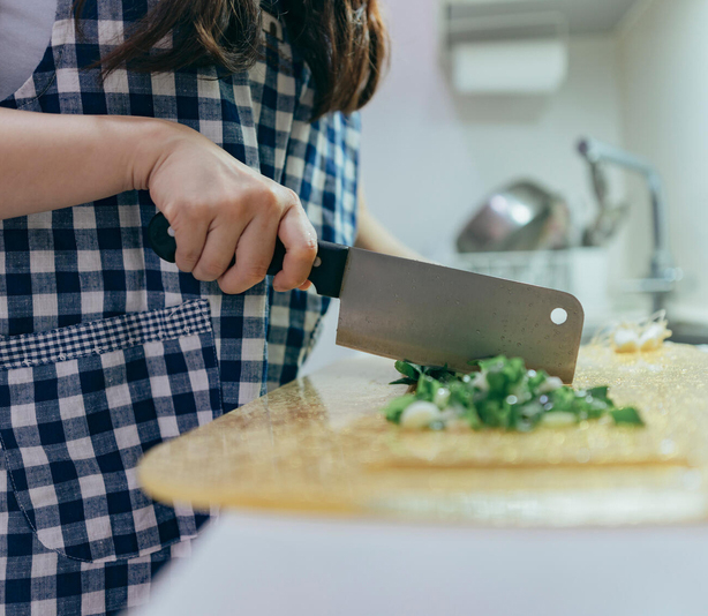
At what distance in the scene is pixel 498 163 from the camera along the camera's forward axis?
191 cm

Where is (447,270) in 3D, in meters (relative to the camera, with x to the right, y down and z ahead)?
(0.09, -0.04, 0.57)

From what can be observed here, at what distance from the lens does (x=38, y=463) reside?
0.50m

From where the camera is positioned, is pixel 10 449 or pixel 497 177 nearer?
pixel 10 449

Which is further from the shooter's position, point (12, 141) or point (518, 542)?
point (12, 141)

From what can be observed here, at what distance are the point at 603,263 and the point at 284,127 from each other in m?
1.29

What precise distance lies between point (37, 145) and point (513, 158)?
168 cm

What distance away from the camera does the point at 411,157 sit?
189 centimetres

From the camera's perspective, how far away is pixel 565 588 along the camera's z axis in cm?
28

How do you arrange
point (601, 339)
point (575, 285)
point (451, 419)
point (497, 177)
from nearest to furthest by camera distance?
point (451, 419) < point (601, 339) < point (575, 285) < point (497, 177)

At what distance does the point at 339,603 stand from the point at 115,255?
38cm

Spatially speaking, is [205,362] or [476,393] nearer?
[476,393]

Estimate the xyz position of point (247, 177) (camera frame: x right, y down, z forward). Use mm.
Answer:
(-87, -107, 482)

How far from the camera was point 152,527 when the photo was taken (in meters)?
0.54

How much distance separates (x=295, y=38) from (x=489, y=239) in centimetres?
108

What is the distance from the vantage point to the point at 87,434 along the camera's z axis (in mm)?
515

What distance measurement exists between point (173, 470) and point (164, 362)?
205 mm

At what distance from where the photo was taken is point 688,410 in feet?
1.51

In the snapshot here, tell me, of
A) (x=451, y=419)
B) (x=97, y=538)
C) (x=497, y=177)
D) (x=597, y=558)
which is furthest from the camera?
(x=497, y=177)

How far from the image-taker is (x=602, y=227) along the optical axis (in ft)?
5.47

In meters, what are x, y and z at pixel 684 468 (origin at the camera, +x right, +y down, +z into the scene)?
(0.19, 0.09, 0.34)

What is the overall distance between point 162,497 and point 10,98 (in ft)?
1.22

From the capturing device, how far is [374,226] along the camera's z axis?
0.91 m
